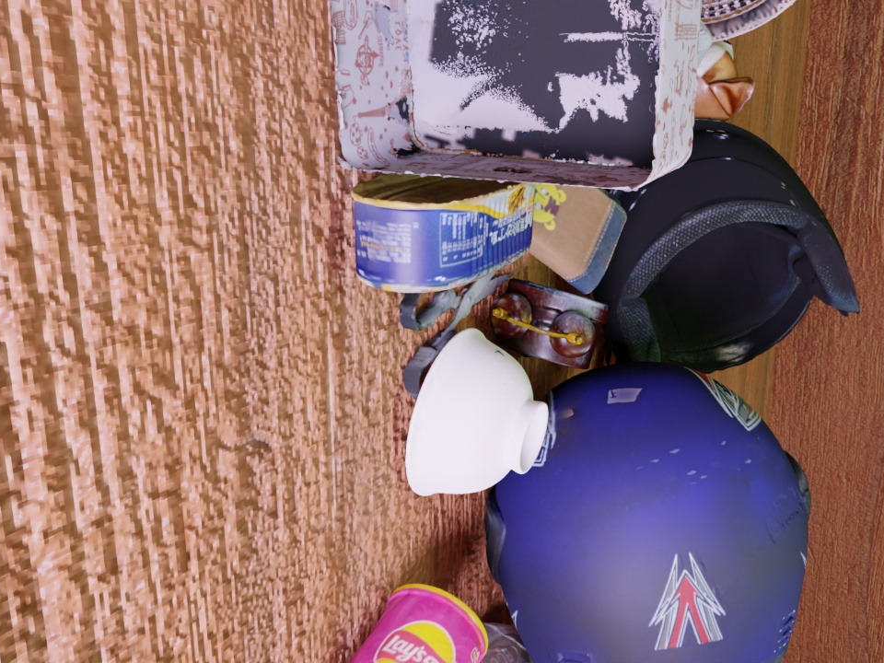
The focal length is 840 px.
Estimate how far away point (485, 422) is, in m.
0.536
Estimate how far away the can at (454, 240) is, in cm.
49.1
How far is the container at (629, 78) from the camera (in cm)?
57.5
